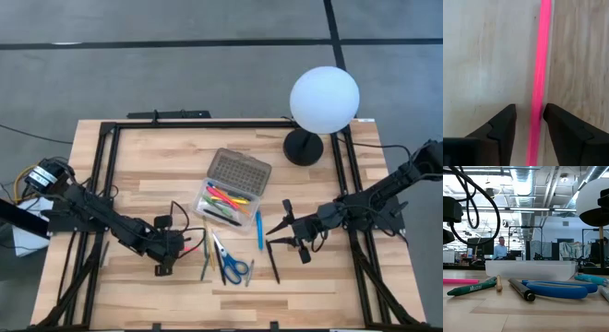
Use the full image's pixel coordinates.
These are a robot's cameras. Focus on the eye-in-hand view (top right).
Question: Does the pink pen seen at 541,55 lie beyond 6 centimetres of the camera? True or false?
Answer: true

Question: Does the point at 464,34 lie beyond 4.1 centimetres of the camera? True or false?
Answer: true

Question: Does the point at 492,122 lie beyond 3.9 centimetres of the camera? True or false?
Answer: true

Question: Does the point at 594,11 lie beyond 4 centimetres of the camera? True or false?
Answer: true

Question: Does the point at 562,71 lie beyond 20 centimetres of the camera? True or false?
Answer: false

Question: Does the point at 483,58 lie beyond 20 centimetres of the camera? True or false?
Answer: false

